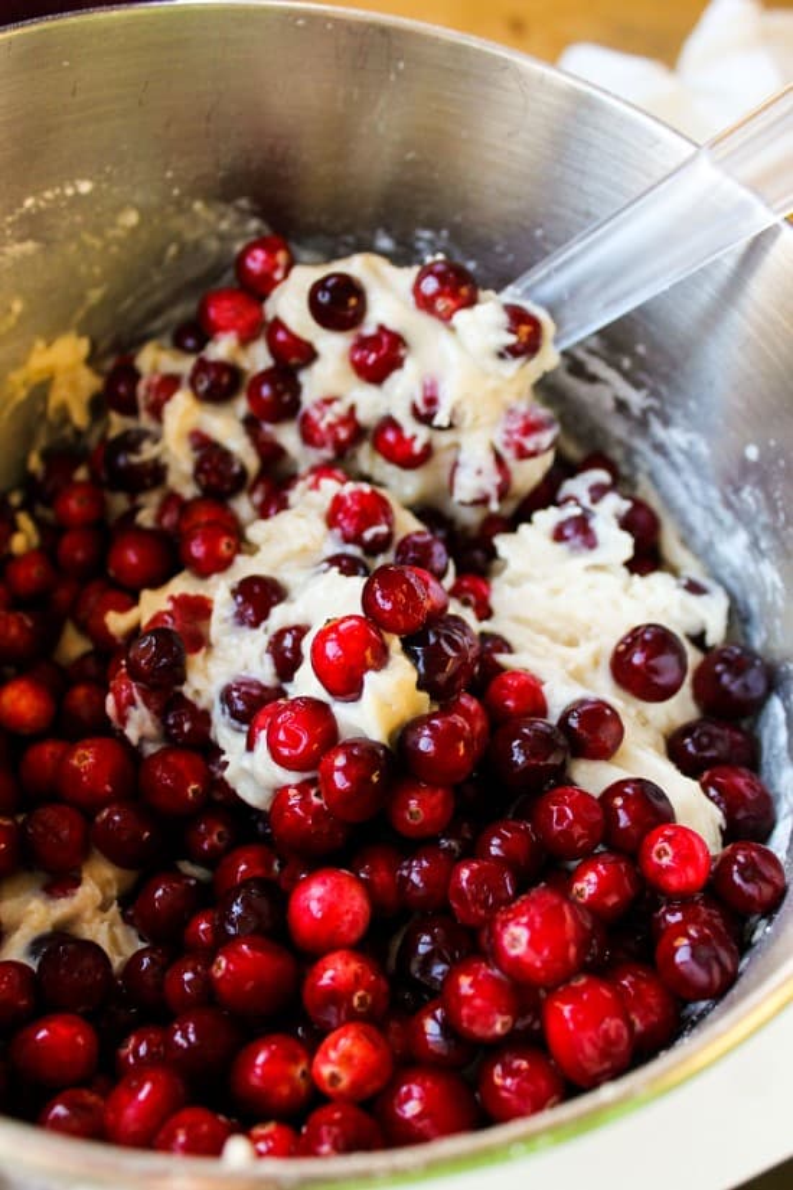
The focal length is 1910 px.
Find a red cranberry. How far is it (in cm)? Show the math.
Position in the image: (587, 1030)
Opposite edges: (574, 980), (601, 1082)
Span in the image = √((601 − 574)² + (1082 − 980)²) = 106 px
Real span ≈ 1.9 cm
Depth = focal length × real span / span in the image = 1910 × 1.9 / 106 = 34.2 cm
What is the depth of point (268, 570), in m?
0.440
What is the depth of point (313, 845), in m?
0.385
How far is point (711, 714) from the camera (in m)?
0.437
